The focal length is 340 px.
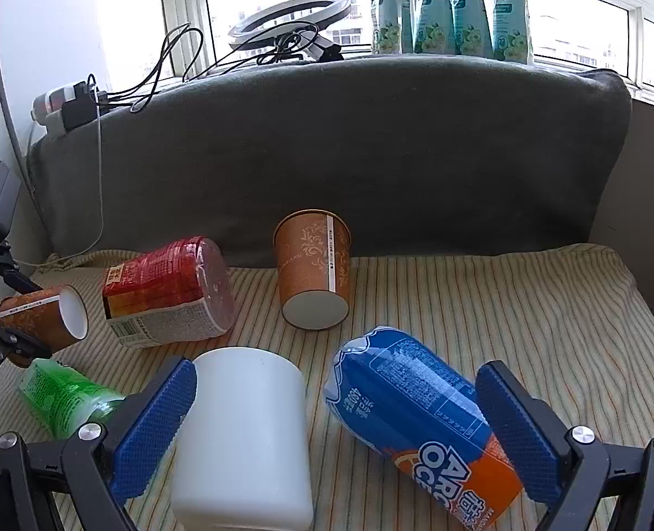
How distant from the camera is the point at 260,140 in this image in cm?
32.1

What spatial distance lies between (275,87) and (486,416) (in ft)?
1.033

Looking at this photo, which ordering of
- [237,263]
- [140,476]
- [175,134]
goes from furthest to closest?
[237,263] → [175,134] → [140,476]

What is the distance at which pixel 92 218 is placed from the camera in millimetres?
398

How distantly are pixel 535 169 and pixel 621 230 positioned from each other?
0.179 metres

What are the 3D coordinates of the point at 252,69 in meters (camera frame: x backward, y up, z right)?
(-0.306, 0.205, -0.079)

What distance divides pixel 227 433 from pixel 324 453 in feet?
0.255

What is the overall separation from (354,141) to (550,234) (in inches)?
10.01

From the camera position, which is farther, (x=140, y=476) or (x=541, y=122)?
(x=541, y=122)

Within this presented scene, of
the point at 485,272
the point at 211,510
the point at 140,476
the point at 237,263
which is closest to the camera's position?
the point at 140,476

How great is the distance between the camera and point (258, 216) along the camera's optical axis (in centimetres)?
36.6

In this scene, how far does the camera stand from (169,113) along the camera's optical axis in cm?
31.1

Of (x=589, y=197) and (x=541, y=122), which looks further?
(x=589, y=197)

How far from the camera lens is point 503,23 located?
0.350 metres

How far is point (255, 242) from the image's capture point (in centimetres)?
38.0

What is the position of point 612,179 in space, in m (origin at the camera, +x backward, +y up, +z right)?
(-0.285, 0.103, 0.337)

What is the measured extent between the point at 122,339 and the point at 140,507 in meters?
0.137

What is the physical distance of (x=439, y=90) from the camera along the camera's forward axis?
0.276 m

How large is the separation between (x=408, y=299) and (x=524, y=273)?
0.115 m

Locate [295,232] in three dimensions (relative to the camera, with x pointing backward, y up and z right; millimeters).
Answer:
(-277, 28, -26)

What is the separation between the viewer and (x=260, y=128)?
1.031 ft

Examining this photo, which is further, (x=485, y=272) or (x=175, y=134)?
(x=175, y=134)

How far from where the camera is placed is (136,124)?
31.9 cm
